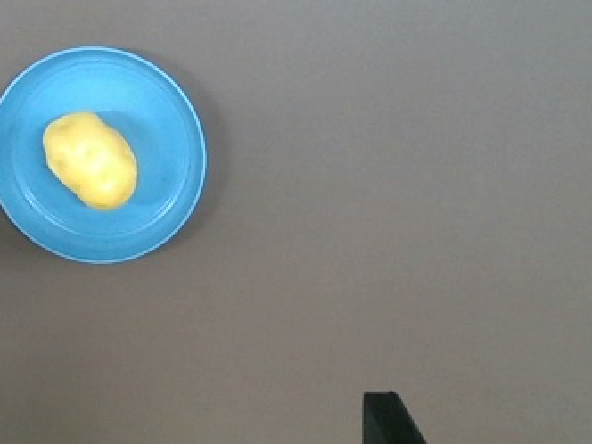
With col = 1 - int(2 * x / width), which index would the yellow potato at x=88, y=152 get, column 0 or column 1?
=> column 1
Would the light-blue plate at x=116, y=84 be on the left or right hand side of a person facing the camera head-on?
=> right
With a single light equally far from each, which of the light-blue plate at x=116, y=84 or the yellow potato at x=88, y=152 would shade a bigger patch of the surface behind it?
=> the light-blue plate
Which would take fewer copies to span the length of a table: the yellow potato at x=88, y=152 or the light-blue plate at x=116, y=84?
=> the light-blue plate
